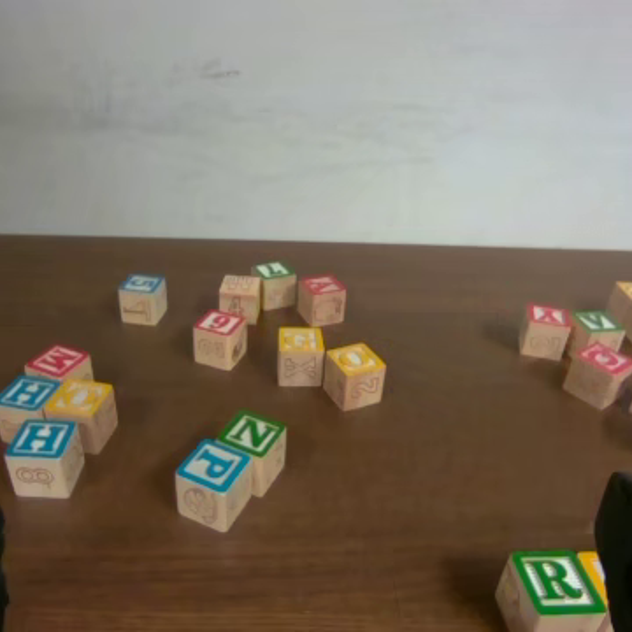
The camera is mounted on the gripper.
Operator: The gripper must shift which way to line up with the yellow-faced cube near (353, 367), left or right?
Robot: right
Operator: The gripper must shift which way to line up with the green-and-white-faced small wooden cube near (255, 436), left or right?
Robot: left
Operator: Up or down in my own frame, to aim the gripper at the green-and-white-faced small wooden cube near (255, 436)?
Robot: down
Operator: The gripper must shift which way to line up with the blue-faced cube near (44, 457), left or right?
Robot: left
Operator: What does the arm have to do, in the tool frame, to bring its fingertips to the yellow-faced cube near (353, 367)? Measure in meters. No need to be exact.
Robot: 0.05 meters right, 0.12 meters down, 0.25 meters forward
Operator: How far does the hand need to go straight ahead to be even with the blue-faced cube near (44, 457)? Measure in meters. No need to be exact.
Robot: roughly 0.16 meters
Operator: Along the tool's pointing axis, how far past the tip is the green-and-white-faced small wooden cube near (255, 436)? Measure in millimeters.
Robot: roughly 183 millimeters
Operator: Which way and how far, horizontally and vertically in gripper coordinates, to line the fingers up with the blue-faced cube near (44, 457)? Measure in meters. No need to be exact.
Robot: 0.12 meters left, 0.12 meters down
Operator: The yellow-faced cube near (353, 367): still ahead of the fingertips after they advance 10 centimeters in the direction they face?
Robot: yes
